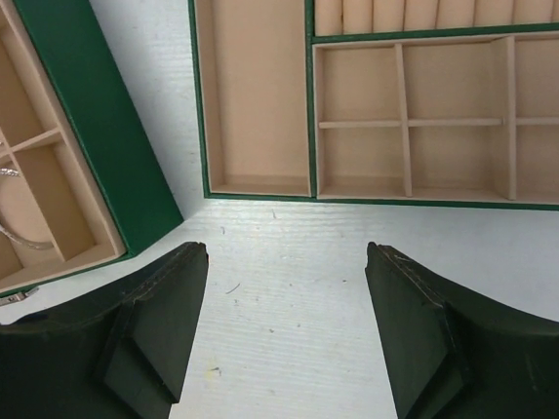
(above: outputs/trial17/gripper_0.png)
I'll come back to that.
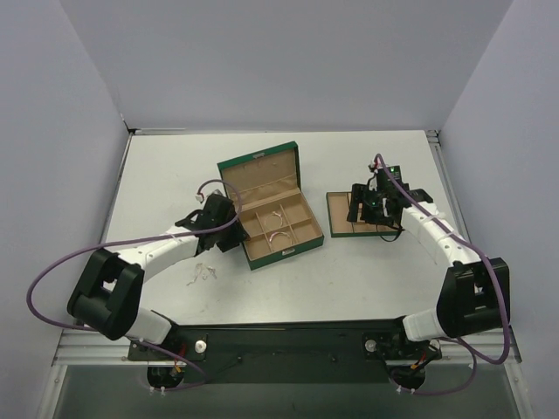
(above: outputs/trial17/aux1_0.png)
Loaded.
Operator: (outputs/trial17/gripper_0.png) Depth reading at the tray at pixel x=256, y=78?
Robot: I'd estimate 8.9 inches.
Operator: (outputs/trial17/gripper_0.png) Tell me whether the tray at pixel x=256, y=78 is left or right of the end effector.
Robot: From what I can see, left.
